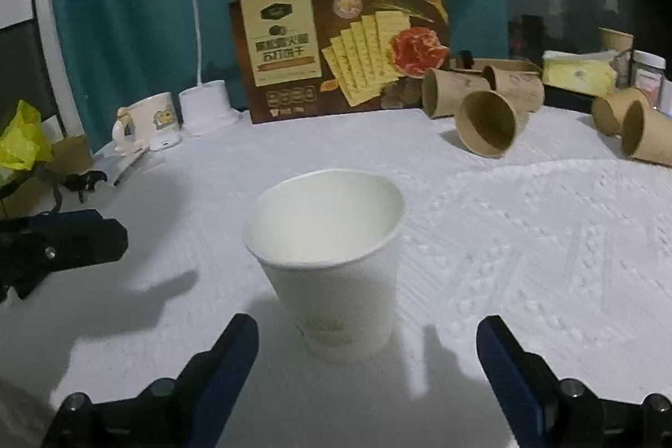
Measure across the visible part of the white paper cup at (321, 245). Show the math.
Physical span ≈ 9.8 cm
Endpoints: (314, 353), (327, 169)
Span in pixels = √((327 - 314)² + (353 - 169)²) = 184 px
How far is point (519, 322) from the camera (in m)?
0.179
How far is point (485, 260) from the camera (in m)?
0.225
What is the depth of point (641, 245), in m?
0.207
